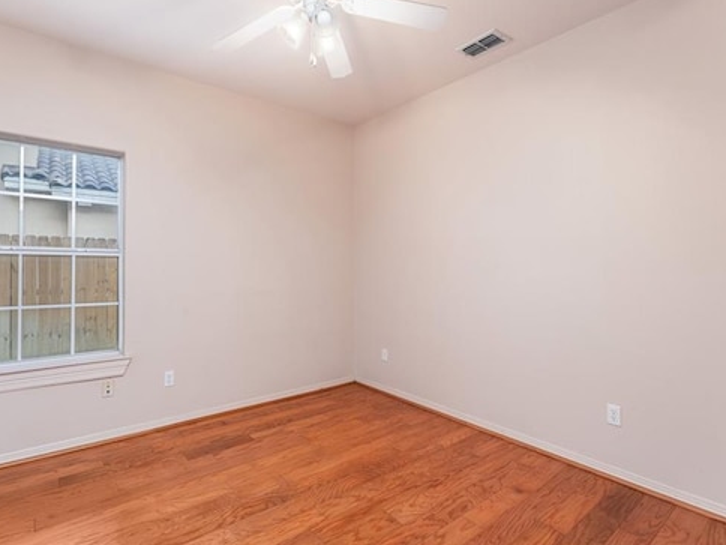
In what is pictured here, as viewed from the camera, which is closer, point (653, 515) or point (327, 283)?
point (653, 515)

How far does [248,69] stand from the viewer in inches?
116

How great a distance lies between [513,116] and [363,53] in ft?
3.74

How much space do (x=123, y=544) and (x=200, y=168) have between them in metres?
2.47

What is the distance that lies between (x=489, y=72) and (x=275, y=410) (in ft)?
10.3

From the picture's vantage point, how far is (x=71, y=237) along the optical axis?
8.86ft

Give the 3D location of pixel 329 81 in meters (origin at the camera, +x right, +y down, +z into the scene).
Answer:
(-0.27, -1.52, 3.17)

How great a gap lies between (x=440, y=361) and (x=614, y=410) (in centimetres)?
128

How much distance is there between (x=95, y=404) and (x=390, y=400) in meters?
2.32

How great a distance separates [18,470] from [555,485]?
10.2 ft

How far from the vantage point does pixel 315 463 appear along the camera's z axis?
8.27 ft

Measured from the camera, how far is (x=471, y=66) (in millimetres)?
2996

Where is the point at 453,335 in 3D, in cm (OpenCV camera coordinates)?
(73, 51, 332)

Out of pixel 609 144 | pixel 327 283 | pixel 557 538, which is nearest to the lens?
pixel 557 538

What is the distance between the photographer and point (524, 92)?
2.82 meters

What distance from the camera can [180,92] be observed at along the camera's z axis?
304 cm

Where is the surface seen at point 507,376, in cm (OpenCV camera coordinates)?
(103, 74, 296)

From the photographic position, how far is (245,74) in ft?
9.90

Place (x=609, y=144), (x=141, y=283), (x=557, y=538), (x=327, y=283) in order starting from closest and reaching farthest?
(x=557, y=538) → (x=609, y=144) → (x=141, y=283) → (x=327, y=283)

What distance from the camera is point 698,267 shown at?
2.14 m

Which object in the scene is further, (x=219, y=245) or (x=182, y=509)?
(x=219, y=245)

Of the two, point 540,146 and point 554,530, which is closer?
point 554,530

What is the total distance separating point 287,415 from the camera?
10.8 feet
